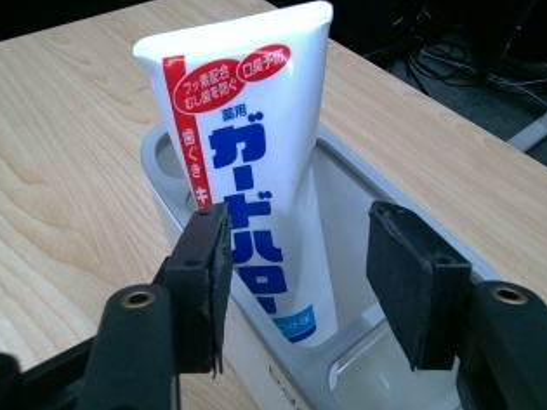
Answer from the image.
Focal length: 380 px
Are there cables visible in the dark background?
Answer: Yes, at the upper right
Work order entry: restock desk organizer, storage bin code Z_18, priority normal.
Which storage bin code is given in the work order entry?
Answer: The storage bin code is Z_18.
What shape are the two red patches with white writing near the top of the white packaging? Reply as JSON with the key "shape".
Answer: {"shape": "oval"}
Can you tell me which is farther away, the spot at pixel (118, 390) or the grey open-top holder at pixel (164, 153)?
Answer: grey open-top holder at pixel (164, 153)
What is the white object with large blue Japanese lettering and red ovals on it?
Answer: A tube of toothpaste
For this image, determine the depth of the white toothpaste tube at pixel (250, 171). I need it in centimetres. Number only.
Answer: 11.4
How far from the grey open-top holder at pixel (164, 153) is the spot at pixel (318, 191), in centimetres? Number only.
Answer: 7.4
